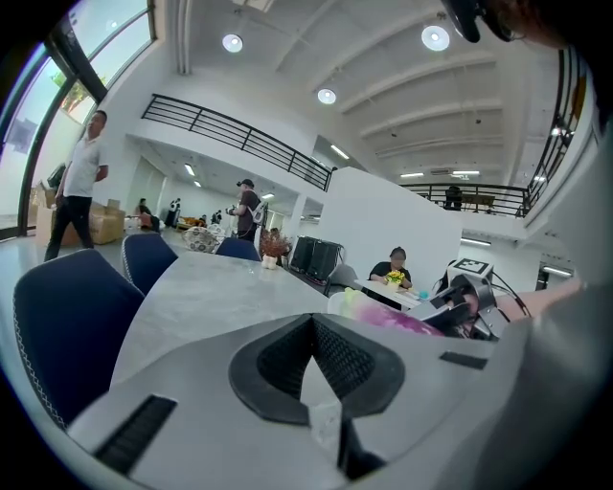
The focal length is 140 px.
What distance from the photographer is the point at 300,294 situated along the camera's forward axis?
2.104 ft

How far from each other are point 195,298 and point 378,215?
137.03 inches

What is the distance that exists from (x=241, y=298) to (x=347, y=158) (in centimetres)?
668.4

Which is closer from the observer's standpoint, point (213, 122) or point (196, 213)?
point (213, 122)

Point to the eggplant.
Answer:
(403, 322)

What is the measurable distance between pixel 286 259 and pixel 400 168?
7380 mm

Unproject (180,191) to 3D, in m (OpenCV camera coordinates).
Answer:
(-5.910, -2.373, 5.209)

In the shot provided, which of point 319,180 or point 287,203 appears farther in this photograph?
point 287,203

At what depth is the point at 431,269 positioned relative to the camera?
82.78 inches

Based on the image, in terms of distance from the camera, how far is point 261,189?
5140mm

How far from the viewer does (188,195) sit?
545.4 cm

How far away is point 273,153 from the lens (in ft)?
12.74

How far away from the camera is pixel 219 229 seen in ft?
9.06

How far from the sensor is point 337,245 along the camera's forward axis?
3.41m

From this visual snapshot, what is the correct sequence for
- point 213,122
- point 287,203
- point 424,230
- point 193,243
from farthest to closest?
point 287,203 > point 213,122 > point 424,230 > point 193,243

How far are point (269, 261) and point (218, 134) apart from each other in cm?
407.8

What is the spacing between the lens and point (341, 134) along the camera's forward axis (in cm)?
492.0

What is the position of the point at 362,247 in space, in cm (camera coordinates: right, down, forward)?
(127.6, 10.2, 331.0)
